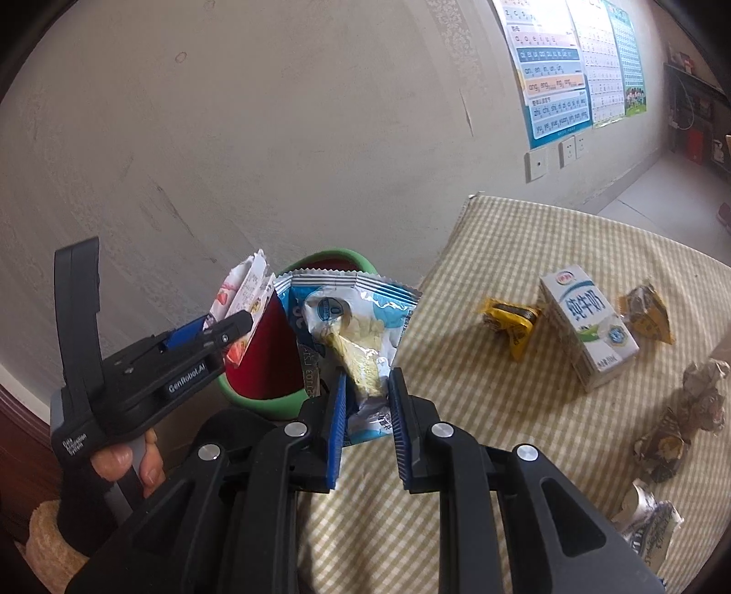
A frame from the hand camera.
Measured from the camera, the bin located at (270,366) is 44.3 cm away.
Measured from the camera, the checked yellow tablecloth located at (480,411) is 21.5 cm away.
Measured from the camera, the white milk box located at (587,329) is 17.8 cm away.
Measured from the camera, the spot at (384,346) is 12.5 cm away.
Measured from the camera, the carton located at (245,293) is 22.3 cm away.
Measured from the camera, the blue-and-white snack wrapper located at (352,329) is 12.2 cm away.
